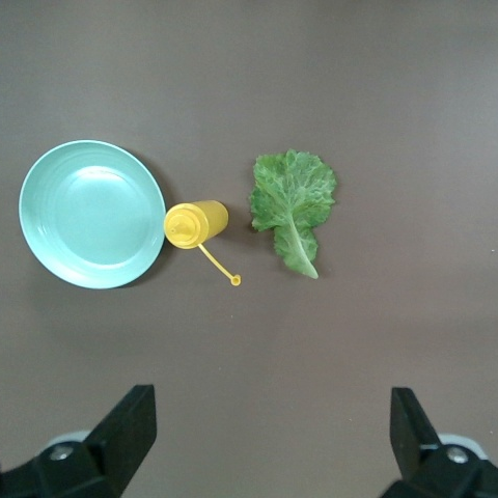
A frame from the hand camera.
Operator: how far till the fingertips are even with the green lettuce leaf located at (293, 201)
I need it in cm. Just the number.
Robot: 37.8
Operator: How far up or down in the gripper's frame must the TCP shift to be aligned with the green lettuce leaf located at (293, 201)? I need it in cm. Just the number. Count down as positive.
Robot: -8.1
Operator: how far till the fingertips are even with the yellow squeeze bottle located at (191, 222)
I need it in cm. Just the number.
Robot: 25.2
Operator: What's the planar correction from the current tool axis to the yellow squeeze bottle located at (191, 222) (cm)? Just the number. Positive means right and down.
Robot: [-10.0, -6.0]
